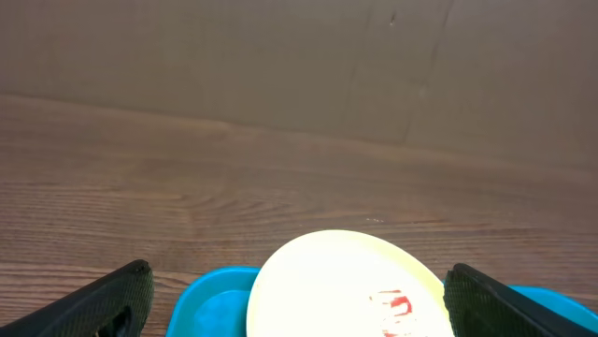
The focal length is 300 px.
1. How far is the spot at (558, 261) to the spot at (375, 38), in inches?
17.6 inches
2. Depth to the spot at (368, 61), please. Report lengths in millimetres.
578 millimetres
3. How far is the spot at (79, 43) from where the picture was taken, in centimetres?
52.9 centimetres
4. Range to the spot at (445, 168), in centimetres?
59.7 centimetres
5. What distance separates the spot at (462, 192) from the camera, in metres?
0.521 metres
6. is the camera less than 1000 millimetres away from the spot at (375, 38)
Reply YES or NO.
YES
